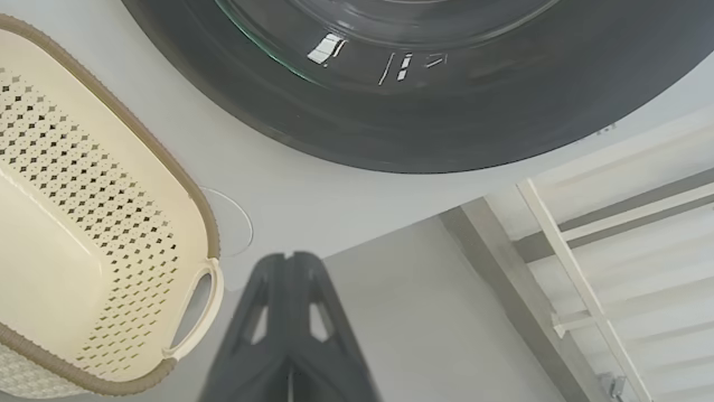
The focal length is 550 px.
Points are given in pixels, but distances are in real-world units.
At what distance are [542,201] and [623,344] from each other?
716 millimetres

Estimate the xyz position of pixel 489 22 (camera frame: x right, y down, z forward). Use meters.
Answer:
(0.098, -0.130, 0.404)

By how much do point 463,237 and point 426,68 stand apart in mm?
1271

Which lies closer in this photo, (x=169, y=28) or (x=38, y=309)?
(x=169, y=28)

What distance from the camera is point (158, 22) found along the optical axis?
389mm

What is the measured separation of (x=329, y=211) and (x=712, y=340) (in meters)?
1.899

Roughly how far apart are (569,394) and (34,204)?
1879mm

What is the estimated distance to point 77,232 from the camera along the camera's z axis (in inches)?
20.81

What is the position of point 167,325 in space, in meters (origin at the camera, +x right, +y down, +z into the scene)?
(-0.159, 0.106, 0.449)

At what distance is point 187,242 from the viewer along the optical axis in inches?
20.19

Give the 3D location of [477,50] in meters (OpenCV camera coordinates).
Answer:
(0.088, -0.109, 0.403)

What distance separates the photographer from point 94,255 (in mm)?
538

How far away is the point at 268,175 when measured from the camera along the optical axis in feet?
1.744

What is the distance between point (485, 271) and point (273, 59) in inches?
56.47

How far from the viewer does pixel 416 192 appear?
52.7 cm

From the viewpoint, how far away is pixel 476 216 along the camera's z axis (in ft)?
5.403

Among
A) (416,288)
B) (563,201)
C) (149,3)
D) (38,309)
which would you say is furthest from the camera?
(563,201)

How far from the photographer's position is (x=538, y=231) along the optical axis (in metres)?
1.859

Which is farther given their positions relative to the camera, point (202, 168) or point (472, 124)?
point (202, 168)

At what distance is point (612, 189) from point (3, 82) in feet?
5.246

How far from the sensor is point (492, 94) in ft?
1.339

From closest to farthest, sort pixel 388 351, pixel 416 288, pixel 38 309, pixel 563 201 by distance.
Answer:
pixel 38 309
pixel 388 351
pixel 416 288
pixel 563 201

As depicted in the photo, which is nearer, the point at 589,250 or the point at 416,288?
the point at 416,288
